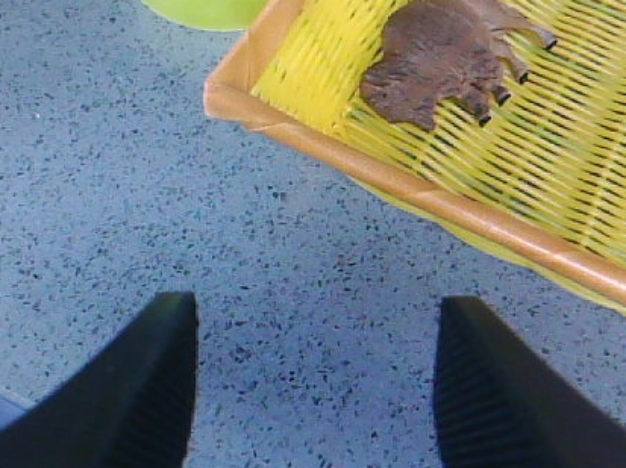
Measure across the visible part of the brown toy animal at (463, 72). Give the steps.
Actual size ≈ 6.0 cm
Opposite edges: (388, 23), (506, 100)
Size in pixels = sqrt((506 - 388)^2 + (100 - 23)^2) = 141 px
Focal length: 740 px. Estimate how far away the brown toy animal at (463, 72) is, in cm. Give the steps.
Distance from the camera = focal length * actual size / size in pixels = 740 * 6.0 / 141 = 31.5 cm
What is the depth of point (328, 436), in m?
0.27
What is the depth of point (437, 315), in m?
0.10
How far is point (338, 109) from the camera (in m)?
0.32
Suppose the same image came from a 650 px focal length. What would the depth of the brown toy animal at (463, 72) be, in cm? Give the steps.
Distance from the camera = focal length * actual size / size in pixels = 650 * 6.0 / 141 = 27.7 cm
